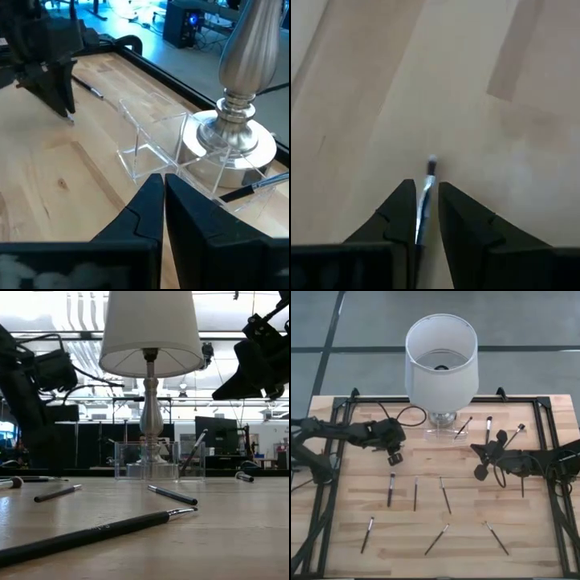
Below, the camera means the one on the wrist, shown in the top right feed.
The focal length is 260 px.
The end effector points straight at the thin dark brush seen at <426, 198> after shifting 1 millimeter to the left and 6 millimeters down.
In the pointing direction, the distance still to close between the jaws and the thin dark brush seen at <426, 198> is 5 millimeters.
